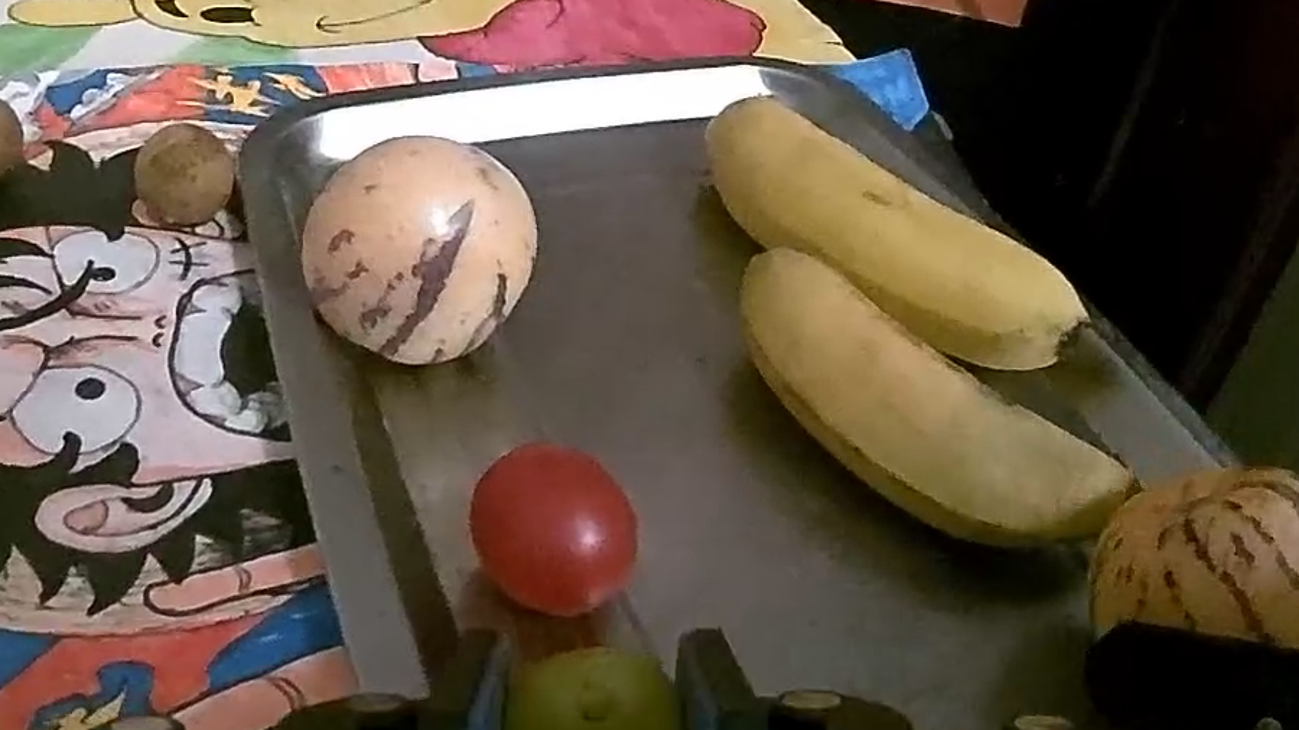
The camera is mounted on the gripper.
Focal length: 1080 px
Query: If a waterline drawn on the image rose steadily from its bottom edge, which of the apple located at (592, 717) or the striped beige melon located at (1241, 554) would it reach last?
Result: the striped beige melon
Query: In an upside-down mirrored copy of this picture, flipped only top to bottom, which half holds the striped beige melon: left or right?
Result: right
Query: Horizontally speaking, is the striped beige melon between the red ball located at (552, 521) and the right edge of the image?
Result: yes
